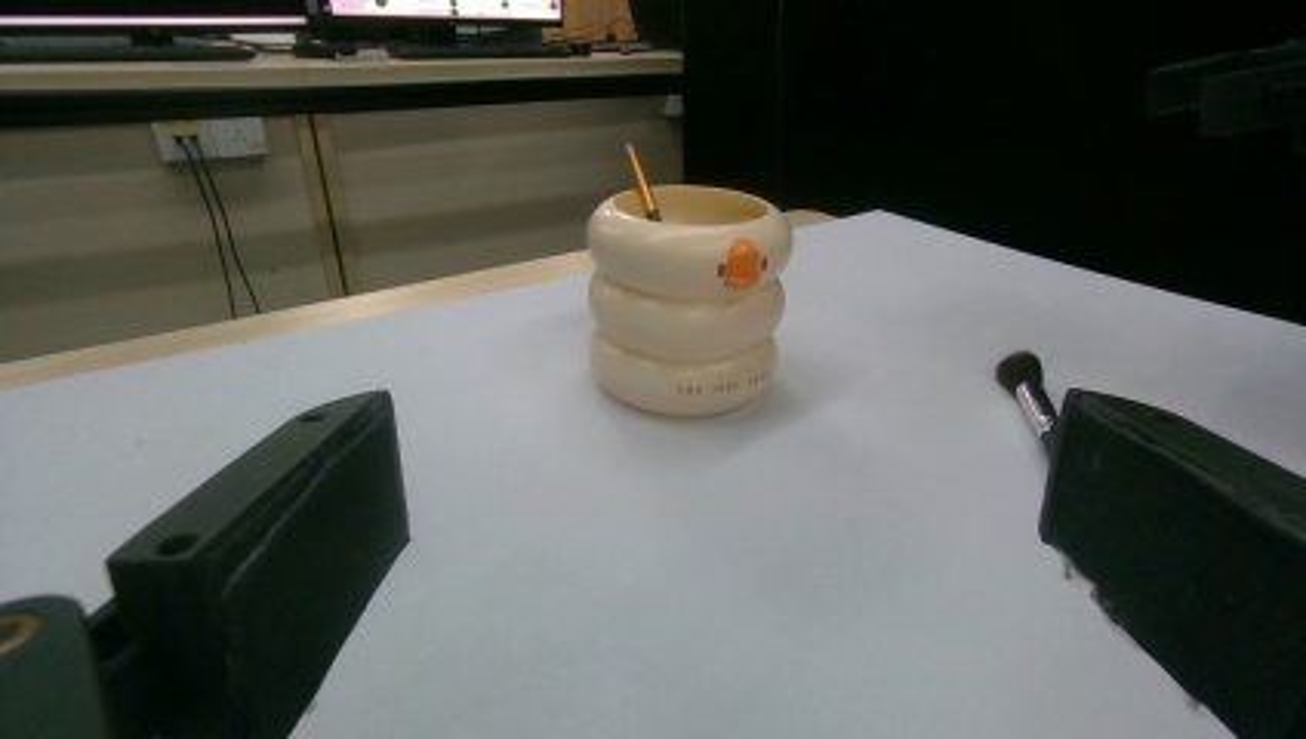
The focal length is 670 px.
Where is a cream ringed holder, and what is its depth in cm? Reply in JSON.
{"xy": [685, 297], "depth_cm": 30.5}
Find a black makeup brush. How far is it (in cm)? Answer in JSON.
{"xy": [1027, 395], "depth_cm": 35.6}
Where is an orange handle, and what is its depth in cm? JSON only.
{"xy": [639, 183], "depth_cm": 35.3}
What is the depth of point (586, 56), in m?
1.75
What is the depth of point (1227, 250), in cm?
84.7
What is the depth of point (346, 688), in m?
0.20
